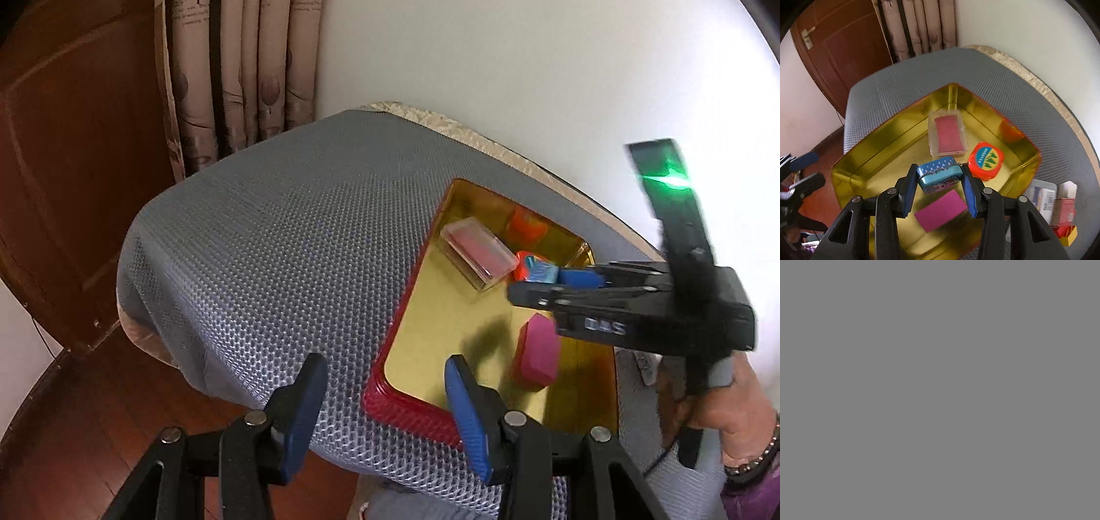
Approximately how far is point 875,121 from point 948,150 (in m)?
0.168

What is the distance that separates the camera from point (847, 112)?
0.878 feet

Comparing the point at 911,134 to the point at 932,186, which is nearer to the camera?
the point at 932,186

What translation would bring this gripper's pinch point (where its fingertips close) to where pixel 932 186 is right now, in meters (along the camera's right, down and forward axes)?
(-0.007, 0.009, -0.027)

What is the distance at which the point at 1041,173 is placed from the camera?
0.516 feet

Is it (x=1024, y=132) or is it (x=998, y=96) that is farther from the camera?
(x=998, y=96)

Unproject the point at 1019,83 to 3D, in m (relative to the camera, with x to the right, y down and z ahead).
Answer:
(0.227, -0.147, 0.273)

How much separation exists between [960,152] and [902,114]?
3.59 inches

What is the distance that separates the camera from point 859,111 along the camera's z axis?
0.257 meters

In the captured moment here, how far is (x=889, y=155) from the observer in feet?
0.591

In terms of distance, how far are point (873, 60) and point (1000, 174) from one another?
843mm

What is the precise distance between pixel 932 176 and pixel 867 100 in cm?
28.3

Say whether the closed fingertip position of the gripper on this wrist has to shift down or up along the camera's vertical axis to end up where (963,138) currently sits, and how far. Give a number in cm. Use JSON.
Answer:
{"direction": "up", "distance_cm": 3.2}

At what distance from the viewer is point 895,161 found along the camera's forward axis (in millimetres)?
185

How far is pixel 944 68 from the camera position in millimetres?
313

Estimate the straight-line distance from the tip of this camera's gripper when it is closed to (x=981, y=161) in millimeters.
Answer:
52

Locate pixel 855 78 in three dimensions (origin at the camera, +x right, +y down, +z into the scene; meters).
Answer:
(-0.565, -0.387, 0.627)

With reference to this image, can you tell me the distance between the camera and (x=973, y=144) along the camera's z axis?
19.0cm

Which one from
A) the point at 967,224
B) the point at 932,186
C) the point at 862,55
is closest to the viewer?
the point at 932,186

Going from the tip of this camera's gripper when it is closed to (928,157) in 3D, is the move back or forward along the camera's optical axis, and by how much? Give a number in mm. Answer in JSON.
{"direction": "forward", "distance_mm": 56}

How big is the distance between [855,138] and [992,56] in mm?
494

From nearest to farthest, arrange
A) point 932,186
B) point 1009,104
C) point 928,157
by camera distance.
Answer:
point 932,186
point 928,157
point 1009,104

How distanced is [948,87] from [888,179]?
171mm

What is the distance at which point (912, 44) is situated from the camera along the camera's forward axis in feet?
1.847

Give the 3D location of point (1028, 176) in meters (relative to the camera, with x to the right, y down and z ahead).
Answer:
(0.116, 0.053, 0.123)

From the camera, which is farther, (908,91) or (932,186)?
(908,91)

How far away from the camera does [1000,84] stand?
272 mm
